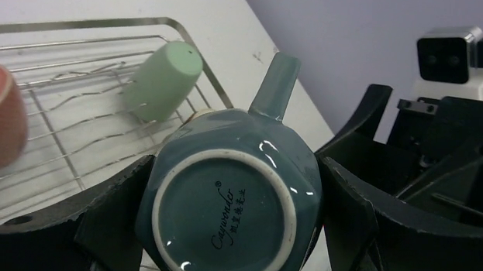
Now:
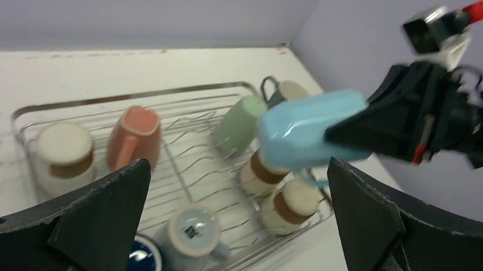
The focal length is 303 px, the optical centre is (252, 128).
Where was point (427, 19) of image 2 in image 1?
moved
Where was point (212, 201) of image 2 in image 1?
hidden
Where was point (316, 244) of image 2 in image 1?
hidden
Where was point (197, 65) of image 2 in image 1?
out of view
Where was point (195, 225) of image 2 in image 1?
hidden
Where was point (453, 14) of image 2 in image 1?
moved
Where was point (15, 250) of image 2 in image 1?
on the gripper
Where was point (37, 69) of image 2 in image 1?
out of view
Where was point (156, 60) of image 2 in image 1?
out of view
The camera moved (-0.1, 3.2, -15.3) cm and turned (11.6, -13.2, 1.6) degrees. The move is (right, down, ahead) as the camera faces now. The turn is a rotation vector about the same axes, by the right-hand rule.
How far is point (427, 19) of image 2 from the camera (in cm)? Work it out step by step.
In image 1: it moved, so can't triangulate
Depth ≈ 29.1 cm
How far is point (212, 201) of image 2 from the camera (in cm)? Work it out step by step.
In image 1: hidden, so can't triangulate
Depth ≈ 54.1 cm
